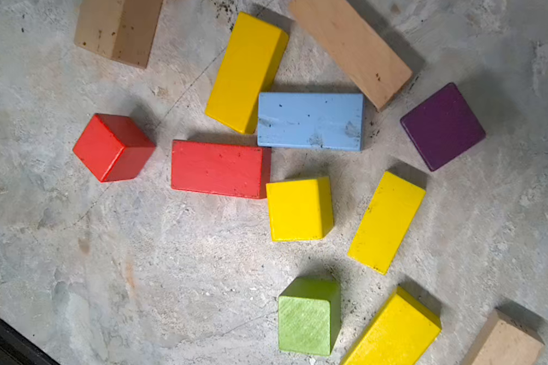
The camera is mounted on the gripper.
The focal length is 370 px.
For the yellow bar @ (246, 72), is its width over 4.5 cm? no
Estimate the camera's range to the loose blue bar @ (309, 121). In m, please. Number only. 0.206
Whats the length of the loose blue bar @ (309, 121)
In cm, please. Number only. 6.0
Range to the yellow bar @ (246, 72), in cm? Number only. 21.4
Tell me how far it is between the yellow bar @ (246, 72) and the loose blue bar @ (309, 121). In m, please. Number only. 0.047
